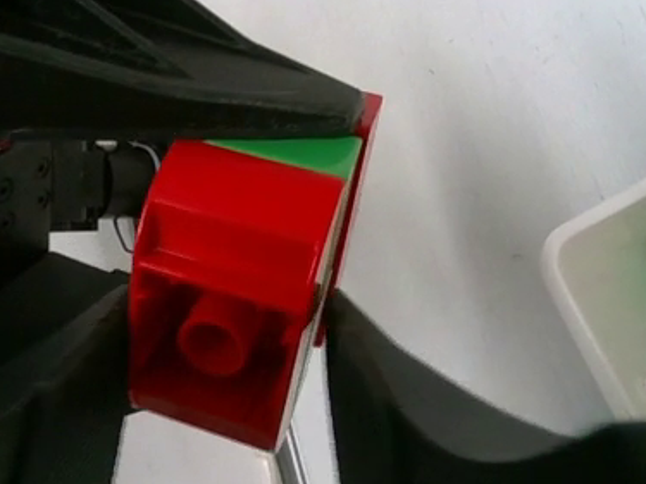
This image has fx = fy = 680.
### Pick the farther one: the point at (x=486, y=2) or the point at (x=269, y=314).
point at (x=486, y=2)

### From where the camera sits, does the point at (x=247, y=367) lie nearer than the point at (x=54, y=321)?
yep

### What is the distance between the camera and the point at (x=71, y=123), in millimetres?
110

